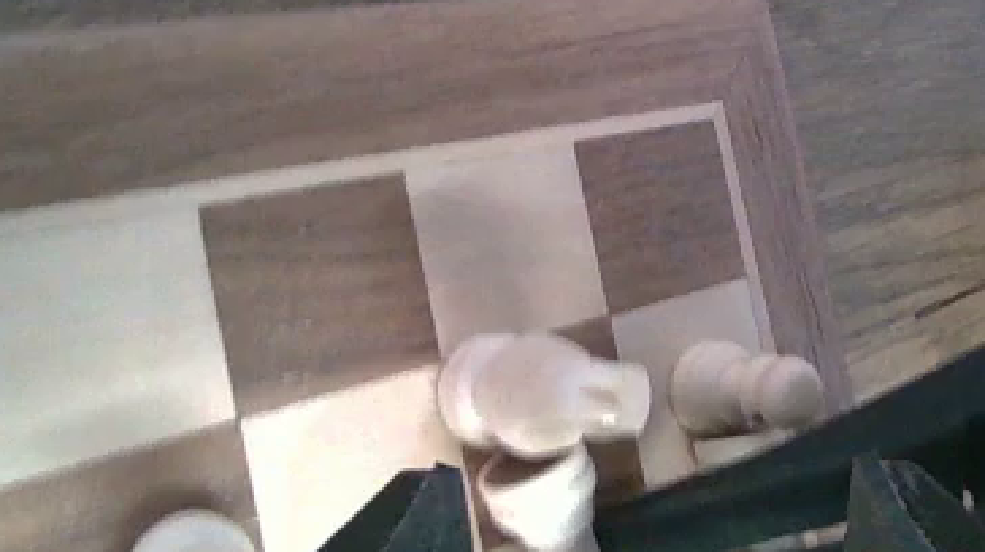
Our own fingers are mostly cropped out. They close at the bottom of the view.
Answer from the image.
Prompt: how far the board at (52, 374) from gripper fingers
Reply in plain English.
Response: It's 3.4 in.

